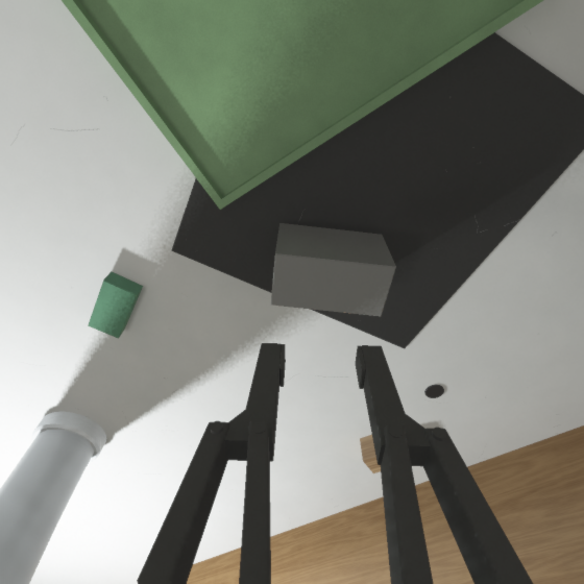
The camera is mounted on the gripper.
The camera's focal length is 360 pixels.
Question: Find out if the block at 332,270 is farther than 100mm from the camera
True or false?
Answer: true

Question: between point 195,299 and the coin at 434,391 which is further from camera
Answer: the coin at 434,391

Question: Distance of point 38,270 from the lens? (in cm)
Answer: 36.0cm

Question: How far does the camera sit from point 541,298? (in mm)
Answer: 361mm

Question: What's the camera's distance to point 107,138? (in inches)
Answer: 11.4in

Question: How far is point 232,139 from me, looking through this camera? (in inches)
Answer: 11.1in

